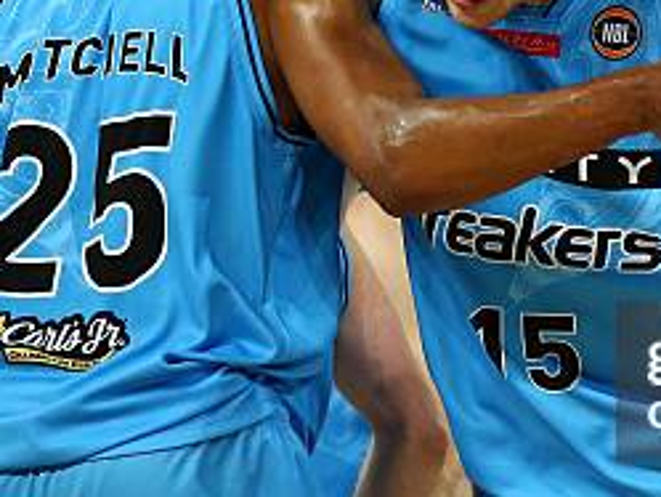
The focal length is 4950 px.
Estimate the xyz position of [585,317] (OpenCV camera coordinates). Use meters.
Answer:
(0.42, 0.11, 8.14)

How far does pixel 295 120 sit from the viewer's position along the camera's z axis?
7.99 m

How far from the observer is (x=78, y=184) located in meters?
7.90

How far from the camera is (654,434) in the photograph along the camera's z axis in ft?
26.5

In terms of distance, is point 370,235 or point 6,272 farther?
point 370,235

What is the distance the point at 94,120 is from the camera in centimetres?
793

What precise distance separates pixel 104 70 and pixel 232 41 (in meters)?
0.23

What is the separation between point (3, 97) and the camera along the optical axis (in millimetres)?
8180

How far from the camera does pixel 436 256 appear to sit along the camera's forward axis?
837 cm

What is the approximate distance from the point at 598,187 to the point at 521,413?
16.2 inches

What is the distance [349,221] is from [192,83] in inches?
81.5

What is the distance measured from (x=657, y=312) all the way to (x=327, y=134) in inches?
28.9

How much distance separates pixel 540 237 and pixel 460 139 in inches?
25.6

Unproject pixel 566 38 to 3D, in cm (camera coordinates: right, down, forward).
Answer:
(39, -35, 818)

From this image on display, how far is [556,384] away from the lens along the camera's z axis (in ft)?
26.9

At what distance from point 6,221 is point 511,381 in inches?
35.2

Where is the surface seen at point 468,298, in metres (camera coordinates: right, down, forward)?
(0.23, 0.08, 8.31)

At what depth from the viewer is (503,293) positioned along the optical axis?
27.0 ft

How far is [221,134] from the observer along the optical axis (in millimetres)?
7878

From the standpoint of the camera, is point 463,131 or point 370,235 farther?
point 370,235
